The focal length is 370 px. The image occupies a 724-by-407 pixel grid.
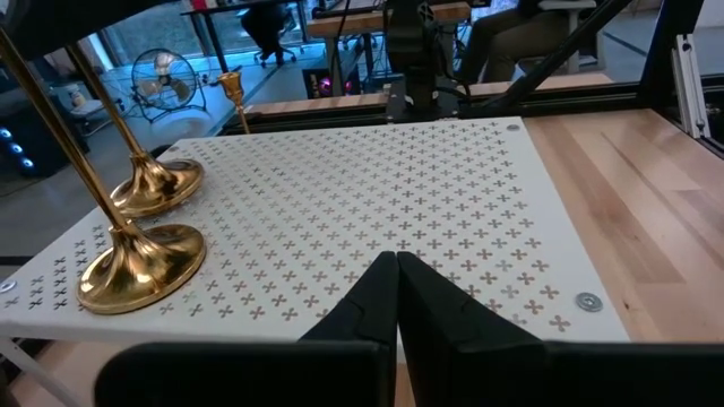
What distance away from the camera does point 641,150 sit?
53.3cm

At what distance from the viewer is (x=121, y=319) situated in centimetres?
18.7

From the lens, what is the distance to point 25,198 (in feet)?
9.02

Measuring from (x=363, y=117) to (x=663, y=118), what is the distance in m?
0.51

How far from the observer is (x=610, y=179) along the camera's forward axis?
48.4 centimetres

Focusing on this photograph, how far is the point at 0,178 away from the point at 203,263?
4089mm

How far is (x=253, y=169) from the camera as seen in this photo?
31.2 centimetres

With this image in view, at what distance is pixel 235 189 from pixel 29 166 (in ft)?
12.75

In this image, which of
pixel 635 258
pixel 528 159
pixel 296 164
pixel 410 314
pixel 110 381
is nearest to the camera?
pixel 110 381

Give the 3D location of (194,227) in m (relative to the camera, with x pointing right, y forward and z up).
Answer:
(-0.111, 0.237, -0.013)

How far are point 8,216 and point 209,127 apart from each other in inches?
61.24

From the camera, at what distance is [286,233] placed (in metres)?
0.23

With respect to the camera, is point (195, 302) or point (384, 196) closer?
point (195, 302)

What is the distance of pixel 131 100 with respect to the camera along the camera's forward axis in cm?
377.4

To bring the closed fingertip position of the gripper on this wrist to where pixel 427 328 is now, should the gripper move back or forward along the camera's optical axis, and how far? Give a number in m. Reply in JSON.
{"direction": "back", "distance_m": 0.038}

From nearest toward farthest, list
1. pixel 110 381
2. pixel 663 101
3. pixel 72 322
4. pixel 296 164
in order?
pixel 110 381 → pixel 72 322 → pixel 296 164 → pixel 663 101

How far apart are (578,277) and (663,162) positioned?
1.535 feet

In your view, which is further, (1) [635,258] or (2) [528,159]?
(1) [635,258]

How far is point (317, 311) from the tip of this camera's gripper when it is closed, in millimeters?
79

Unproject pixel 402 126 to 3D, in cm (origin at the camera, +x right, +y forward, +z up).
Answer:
(3.5, 34.0, 7.6)

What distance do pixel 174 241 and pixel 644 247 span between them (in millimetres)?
437

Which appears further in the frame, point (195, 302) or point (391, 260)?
point (195, 302)

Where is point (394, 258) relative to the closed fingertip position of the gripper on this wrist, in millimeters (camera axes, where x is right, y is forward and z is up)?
(-2, -9, 5)

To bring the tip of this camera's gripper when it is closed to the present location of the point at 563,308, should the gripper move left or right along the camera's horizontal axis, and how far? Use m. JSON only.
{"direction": "right", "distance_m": 0.075}

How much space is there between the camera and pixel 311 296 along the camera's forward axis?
0.600 feet

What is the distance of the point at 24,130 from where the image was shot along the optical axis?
292.4 centimetres

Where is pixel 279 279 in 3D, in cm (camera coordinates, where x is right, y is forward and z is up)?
(-4.5, 19.5, -3.9)
